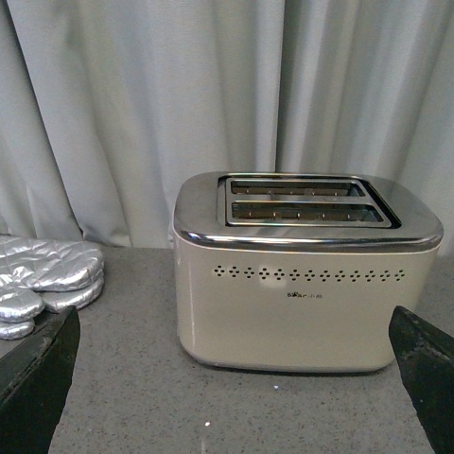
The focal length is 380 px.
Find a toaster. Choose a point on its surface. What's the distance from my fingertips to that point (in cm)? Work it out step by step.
Where the fingertips would meet: at (225, 316), depth ≈ 10.0 cm
Toaster: at (301, 275), depth ≈ 33.4 cm
Ahead = object depth − fingertip depth = 33.4 − 10.0 = 23.4 cm
Right of the fingertips ≈ 8.5 cm
Down from the fingertips ≈ 1.7 cm
Distance = √(ahead² + right² + down²) = √(23.4² + 8.5² + 1.7²) = 25.0 cm
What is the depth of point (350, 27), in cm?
47.3
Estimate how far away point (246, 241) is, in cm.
32.1
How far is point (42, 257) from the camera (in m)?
0.545
